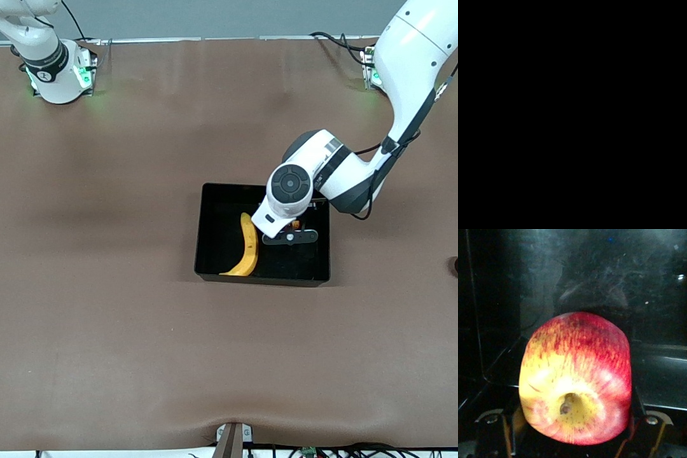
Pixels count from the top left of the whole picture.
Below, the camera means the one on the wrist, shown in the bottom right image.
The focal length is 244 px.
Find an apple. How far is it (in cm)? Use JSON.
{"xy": [576, 376], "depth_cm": 11.9}
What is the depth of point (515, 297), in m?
0.18
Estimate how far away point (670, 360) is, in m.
0.19
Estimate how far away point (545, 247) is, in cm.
16.6
